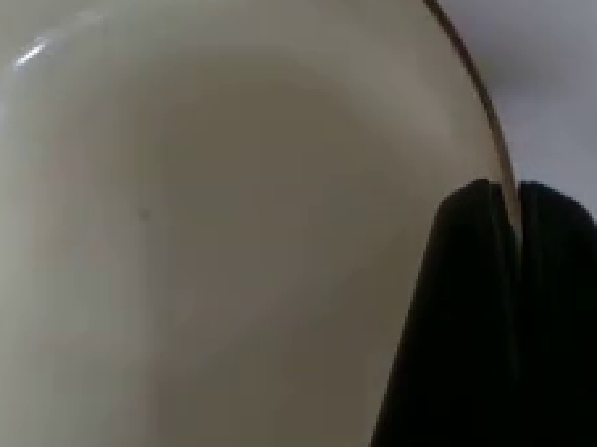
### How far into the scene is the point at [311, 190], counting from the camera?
0.165 metres

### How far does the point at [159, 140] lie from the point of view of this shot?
0.176 metres

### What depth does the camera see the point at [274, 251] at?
0.167 metres

